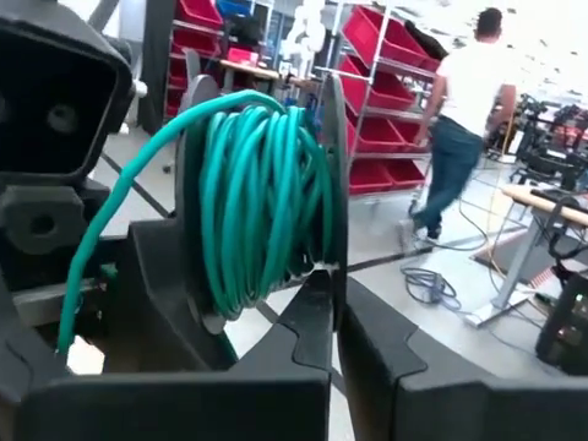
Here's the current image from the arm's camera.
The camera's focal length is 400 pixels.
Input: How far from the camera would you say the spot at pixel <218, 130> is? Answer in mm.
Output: Looks like 102 mm.
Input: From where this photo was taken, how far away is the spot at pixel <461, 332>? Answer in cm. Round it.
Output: That's 207 cm.
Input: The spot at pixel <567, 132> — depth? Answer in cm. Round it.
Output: It's 495 cm away.
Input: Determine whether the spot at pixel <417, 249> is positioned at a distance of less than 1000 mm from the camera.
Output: no
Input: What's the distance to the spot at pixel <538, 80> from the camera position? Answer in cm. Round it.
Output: It's about 500 cm away.
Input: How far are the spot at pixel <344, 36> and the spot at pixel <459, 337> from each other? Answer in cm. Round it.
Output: Approximately 216 cm.
